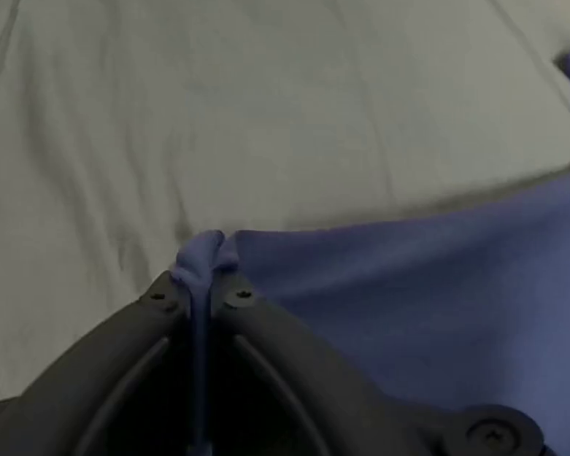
- measured depth of the spot at pixel (276, 160): 23.4 centimetres
- the spot at pixel (398, 379) depth (from camera): 18.8 centimetres
- the spot at pixel (116, 210) depth value: 19.8 centimetres
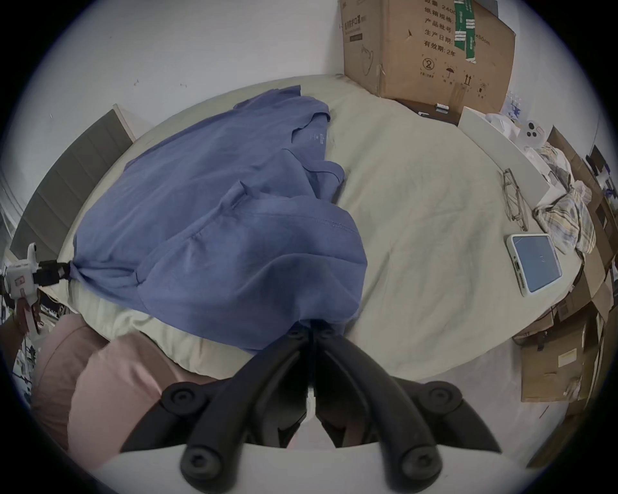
- measured depth of the spot at pixel (362, 382): 5.3 centimetres
- the spot at pixel (412, 251) depth (from camera): 13.9 centimetres
- the spot at pixel (429, 264) depth value: 13.1 centimetres
